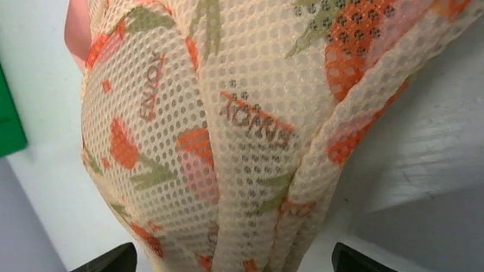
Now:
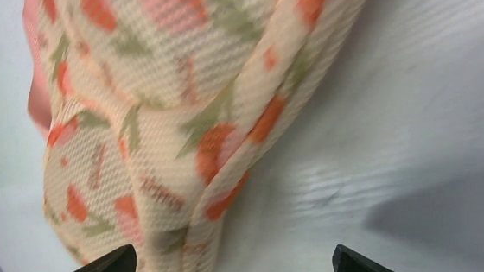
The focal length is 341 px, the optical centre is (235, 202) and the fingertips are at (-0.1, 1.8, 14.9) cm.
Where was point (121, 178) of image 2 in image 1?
[189, 101]
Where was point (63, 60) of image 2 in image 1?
out of view
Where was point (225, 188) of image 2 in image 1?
[366, 109]
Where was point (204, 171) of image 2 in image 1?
[338, 76]
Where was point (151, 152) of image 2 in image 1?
[242, 50]
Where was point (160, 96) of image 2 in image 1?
out of view
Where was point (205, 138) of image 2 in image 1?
[345, 14]
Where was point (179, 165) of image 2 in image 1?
[293, 66]
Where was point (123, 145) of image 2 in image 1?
[194, 47]
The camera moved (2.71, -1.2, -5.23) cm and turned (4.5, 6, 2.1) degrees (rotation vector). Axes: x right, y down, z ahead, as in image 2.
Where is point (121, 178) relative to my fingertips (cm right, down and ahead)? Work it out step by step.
Match in image 1: (189, 101)
Lens distortion: small
Without the rotation = (189, 101) rotated by (-4.5, -6, -2.1) degrees = (150, 130)
Shift in y = 130 - 178 = -48 px
Pixels from centre = 130 - 202 = -72 px
Depth = (focal length * move down - pixels from centre * move ahead) / shift = (341 * (-1.2) - (-72) * (-5.23)) / (-48) = (-409.2 - 376.56) / (-48) = -785.76 / (-48) = 16.4 cm
Right of the camera = (x - centre x) * depth / focal length = (121 - 235) * 16.4 / 341 = -5.5 cm
Down from the camera = (y - centre y) * depth / focal length = (178 - 202) * 16.4 / 341 = -1.2 cm
Offset = (right, down, depth) - fingertips = (-5.5, -1.2, 16.4) - (-0.1, 1.8, 14.9) = (-5.4, -3.0, 1.5) cm
Between the fingers? no
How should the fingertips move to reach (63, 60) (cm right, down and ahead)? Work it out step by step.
Match in image 1: out of view, so can't triangulate
Estimated depth: about 17.2 cm
Right of the camera: about -8.8 cm
Down from the camera: about -7.3 cm
Offset = (right, down, depth) - fingertips = (-8.8, -7.3, 17.2) - (-0.1, 1.8, 14.9) = (-8.7, -9.1, 2.3) cm
Between the fingers? no
